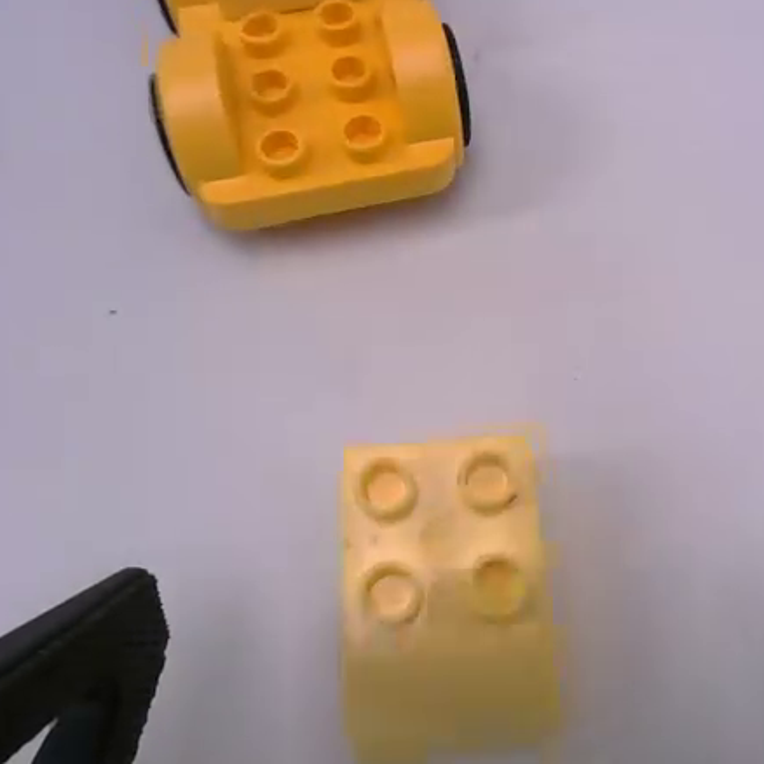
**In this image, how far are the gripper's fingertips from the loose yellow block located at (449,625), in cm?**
1.0 centimetres

